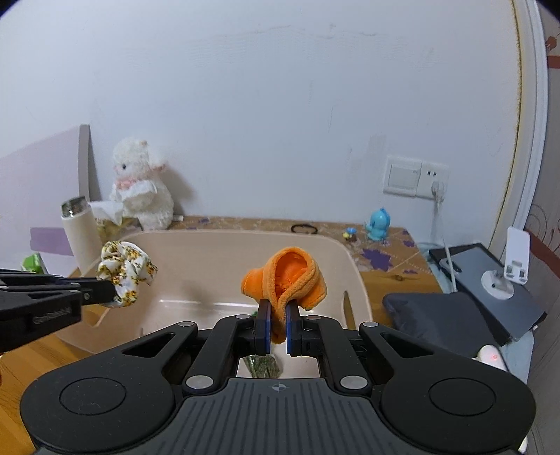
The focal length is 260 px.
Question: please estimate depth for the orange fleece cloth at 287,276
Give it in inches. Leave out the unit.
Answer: 5.7

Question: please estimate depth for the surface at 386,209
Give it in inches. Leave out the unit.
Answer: 23.5

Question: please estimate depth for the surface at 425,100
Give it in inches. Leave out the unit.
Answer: 17.7

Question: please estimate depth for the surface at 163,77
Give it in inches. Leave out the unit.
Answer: 18.7

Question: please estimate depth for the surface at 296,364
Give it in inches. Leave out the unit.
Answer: 11.3

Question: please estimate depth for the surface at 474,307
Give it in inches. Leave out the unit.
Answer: 11.1

